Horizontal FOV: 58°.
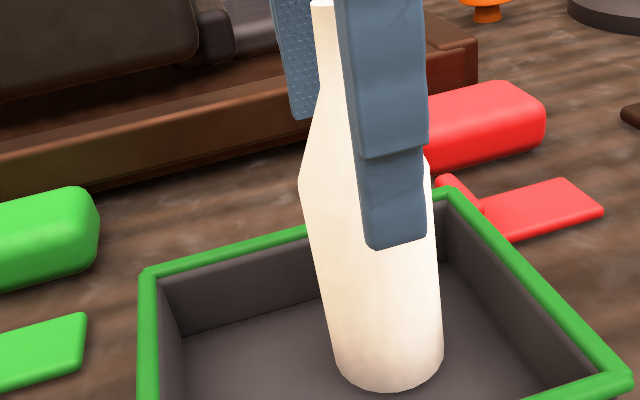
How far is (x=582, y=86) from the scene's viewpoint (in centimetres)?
68.2

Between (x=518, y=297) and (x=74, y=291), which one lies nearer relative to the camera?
(x=518, y=297)

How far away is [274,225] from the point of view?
533mm

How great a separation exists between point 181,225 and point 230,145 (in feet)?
0.332

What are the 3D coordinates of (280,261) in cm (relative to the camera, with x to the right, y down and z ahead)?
(-2.7, 4.2, 39.5)

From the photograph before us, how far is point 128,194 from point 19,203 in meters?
0.120

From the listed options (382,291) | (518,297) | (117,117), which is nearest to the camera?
(382,291)

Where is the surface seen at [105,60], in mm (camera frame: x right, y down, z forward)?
(-257, -167, 693)

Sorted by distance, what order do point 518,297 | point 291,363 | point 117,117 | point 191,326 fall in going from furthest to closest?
point 117,117 > point 191,326 > point 291,363 > point 518,297

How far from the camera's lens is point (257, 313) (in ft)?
1.353

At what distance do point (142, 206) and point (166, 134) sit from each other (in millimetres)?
81

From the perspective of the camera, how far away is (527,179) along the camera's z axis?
0.535m

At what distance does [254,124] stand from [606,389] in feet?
1.390

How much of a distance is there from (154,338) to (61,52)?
0.477 m

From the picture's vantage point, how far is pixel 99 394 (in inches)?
15.49

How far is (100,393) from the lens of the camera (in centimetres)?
39.4

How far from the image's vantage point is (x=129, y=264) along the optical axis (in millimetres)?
516

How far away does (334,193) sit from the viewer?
27.9 cm

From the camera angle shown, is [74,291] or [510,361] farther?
[74,291]

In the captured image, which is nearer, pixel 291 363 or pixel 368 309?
pixel 368 309

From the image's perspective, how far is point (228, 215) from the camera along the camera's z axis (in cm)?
55.9

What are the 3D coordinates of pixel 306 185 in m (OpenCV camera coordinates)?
(-0.007, -0.007, 0.292)

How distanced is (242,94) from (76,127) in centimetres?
16.9
